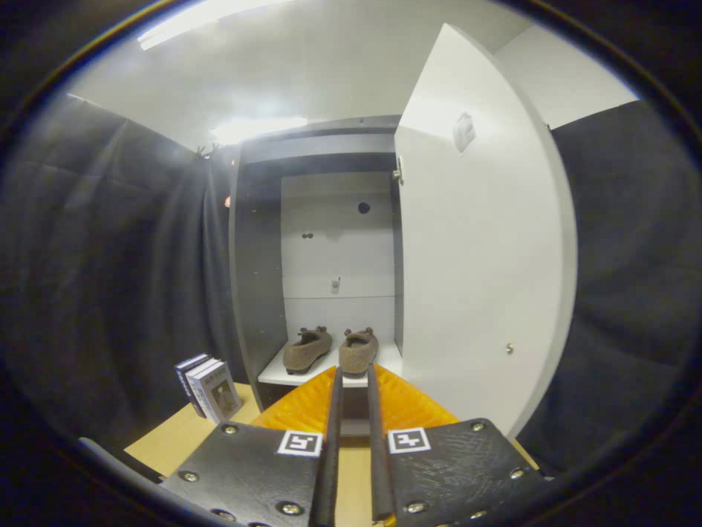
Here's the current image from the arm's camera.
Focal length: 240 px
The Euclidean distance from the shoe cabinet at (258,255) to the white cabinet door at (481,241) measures 51cm.
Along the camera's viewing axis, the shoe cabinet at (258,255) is 56cm out.
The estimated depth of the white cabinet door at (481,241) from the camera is 18cm.
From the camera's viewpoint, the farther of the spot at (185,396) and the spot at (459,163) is the spot at (185,396).
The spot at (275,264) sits 68cm from the camera.
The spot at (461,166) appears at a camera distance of 19cm.
